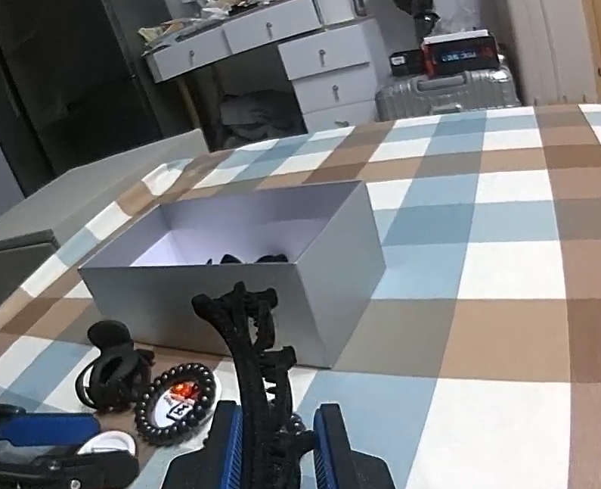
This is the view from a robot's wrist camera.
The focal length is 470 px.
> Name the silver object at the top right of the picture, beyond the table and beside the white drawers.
It is a silver suitcase.
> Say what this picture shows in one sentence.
A gripper holds a black toothed hair clip in front of an open grey box on a table with a checked cloth.
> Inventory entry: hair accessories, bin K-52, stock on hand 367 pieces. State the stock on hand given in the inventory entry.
367 pieces
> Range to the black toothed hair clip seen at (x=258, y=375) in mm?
129
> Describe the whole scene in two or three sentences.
A table covered with a blue, brown and white checked cloth holds an open grey box with some dark items inside. Near the box are a black claw clip, a ring of black beads and a few other small items, while a gripper in the foreground holds a black toothed clip. Behind the table are white drawers and a silver suitcase with things stacked on top.
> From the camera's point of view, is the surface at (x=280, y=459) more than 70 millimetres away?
yes
